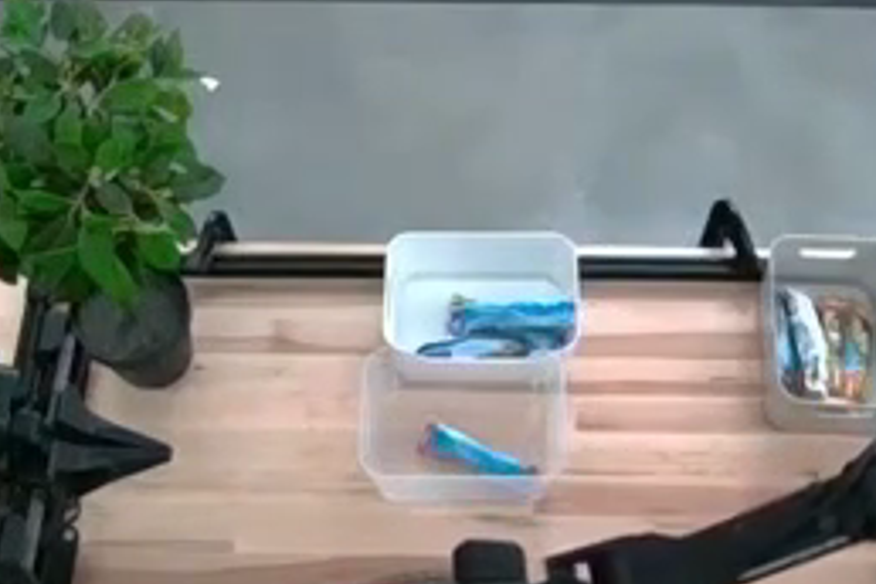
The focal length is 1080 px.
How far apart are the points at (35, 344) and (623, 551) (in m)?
0.423
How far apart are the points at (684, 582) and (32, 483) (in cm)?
43.3
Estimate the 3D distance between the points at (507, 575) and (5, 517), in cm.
40.8
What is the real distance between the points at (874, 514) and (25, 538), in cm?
52.6
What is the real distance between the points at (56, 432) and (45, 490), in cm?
4.5
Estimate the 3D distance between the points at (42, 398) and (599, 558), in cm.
39.5
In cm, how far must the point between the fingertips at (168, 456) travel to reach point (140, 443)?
2.0
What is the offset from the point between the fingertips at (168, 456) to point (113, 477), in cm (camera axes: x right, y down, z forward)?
-3.6, 1.4, -0.1
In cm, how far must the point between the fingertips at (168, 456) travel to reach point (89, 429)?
5.3
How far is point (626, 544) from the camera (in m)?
0.760
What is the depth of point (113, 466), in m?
0.713
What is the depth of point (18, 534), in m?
0.670
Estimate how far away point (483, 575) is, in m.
0.899
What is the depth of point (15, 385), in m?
0.658
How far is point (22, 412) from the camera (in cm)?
70.4
